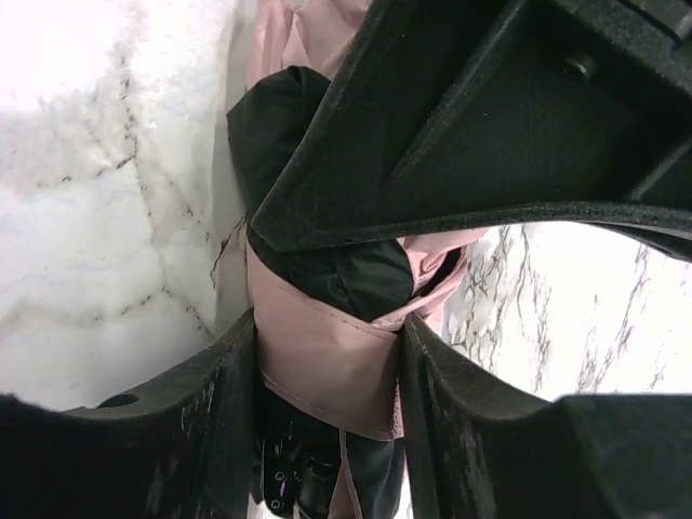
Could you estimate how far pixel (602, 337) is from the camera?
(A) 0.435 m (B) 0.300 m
(B)
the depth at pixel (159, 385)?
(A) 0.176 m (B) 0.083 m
(B)
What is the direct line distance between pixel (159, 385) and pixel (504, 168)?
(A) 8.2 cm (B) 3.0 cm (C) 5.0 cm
(A)
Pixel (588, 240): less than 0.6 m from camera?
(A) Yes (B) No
(A)
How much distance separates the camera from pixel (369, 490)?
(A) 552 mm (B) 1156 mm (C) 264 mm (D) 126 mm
(D)
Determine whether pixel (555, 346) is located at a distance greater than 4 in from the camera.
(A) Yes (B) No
(A)
